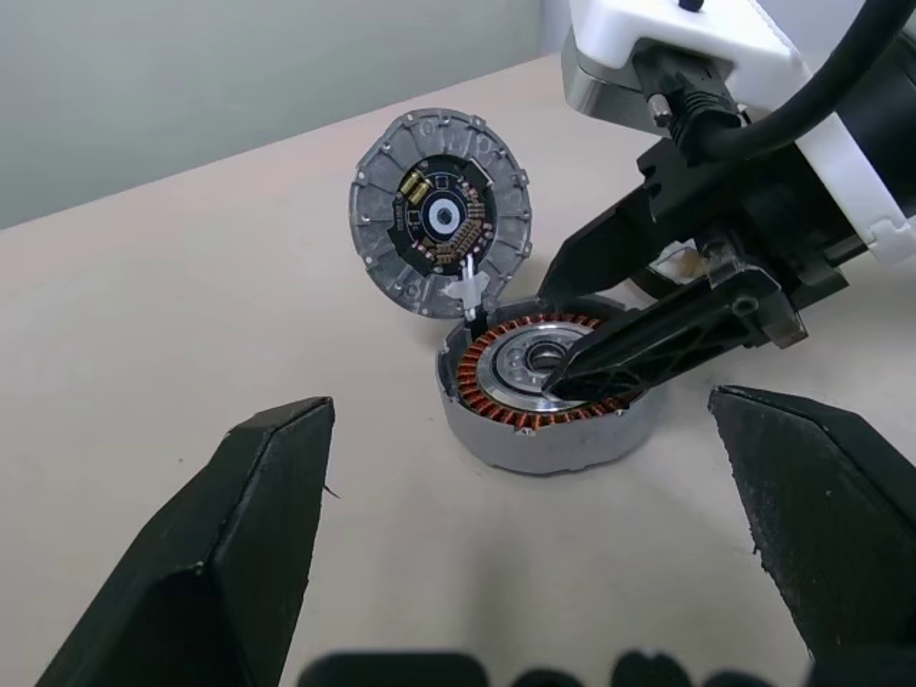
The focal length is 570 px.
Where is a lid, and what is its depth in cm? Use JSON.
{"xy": [440, 206], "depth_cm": 22.2}
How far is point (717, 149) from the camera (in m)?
0.122
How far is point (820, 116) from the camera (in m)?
0.104
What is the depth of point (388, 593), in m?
0.163
